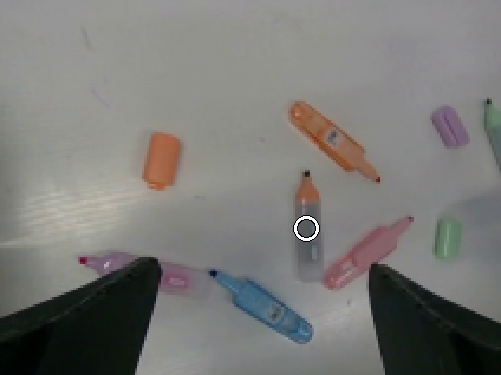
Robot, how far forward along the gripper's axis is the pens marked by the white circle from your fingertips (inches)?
5.7
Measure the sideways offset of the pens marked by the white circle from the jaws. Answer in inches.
1.3 to the right
